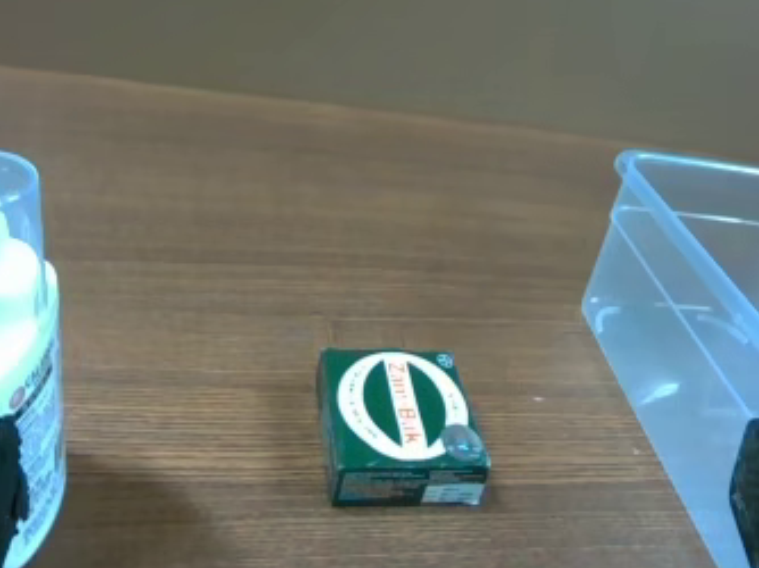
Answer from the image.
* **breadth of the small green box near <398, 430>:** 6 cm
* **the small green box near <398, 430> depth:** 29 cm
